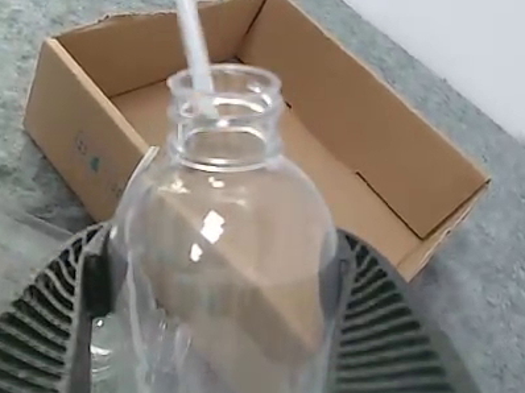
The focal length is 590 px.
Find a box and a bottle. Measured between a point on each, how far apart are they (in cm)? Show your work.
Box: at (396, 183), depth ≈ 31.1 cm
Bottle: at (222, 247), depth ≈ 10.9 cm
Offset across the image ≈ 9.5 cm
Depth offset = 31.1 - 10.9 = 20.2 cm
Straight-line distance = sqrt(offset across the image^2 + depth offset^2) = sqrt(9.5^2 + 20.2^2) = 22.3 cm
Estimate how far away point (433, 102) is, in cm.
42.2
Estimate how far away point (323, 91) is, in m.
0.326
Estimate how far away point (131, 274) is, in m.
0.119
